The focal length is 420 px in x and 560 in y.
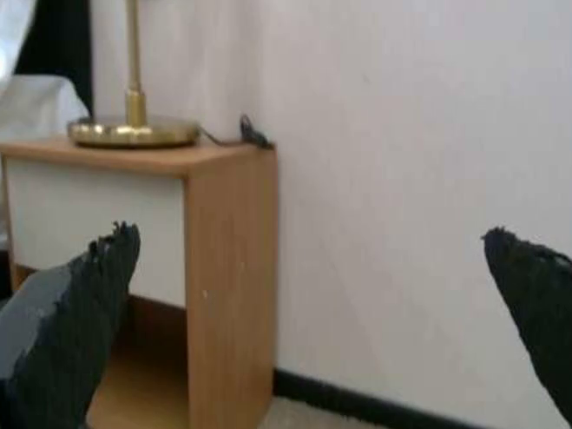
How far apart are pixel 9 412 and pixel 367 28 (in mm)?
819

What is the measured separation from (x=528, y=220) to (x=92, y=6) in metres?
1.02

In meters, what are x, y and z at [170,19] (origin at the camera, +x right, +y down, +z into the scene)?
(-0.264, -0.332, 0.966)

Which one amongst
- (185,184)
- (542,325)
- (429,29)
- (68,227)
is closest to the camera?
(542,325)

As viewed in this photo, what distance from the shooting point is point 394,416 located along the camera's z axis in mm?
866

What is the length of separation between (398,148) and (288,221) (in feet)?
0.84

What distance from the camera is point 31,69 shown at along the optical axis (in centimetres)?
94.7

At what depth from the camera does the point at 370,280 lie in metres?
0.86

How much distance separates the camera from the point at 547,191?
72.9cm

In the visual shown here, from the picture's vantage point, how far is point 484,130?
2.475ft

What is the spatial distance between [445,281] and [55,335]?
0.81 m

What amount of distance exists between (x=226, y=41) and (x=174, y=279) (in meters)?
0.46

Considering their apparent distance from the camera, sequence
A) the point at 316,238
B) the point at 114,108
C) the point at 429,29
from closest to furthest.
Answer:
the point at 429,29 < the point at 316,238 < the point at 114,108

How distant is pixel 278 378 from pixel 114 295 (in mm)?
890

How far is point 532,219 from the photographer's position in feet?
2.43

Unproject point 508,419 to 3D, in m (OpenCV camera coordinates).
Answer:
(0.426, 0.296, 0.795)

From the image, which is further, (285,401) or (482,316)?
(285,401)

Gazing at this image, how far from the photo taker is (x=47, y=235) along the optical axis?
0.70 metres

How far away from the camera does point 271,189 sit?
0.87m

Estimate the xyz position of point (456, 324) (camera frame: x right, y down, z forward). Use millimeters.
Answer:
(328, 160, 811)

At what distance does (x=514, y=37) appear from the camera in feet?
2.36

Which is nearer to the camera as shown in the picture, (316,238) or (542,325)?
(542,325)

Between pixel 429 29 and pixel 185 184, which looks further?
pixel 429 29
